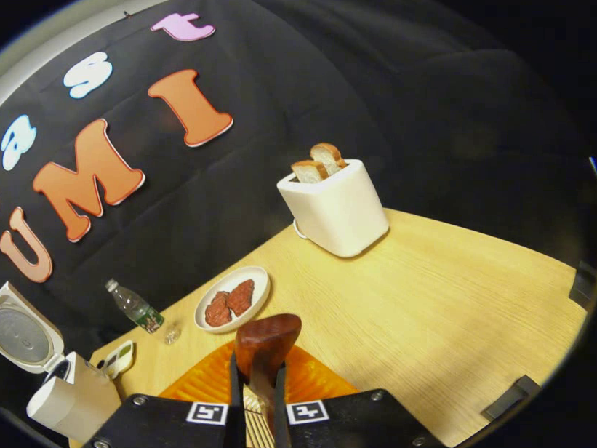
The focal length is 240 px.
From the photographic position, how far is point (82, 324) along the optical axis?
20.01 inches

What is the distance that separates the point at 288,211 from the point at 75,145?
726 millimetres

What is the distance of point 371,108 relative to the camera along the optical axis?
2.288 feet

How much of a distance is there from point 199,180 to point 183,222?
0.483 feet

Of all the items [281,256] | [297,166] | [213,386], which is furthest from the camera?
[281,256]

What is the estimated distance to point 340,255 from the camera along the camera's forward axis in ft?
1.246

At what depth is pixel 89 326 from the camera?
522 mm

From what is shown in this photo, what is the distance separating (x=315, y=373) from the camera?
92 mm

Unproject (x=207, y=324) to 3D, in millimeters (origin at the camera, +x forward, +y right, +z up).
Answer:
(398, -175, -229)

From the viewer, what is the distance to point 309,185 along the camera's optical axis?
1.130 ft

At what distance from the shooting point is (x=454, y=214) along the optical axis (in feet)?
2.264

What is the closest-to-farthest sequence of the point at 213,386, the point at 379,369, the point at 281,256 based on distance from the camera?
the point at 213,386, the point at 379,369, the point at 281,256

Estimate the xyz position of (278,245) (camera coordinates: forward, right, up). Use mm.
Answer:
(586, -51, -62)

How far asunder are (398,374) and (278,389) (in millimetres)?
164

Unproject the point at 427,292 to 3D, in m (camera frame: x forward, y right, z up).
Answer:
(0.241, 0.163, -0.088)

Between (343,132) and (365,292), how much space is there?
0.611 meters

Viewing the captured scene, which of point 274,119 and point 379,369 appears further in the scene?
point 274,119

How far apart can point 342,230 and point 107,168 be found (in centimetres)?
64.8

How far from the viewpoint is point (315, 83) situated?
2.115 feet

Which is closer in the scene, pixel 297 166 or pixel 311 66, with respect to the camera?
pixel 297 166

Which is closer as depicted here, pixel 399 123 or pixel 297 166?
pixel 297 166

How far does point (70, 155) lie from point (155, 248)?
455 millimetres

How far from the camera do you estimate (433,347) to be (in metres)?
0.173
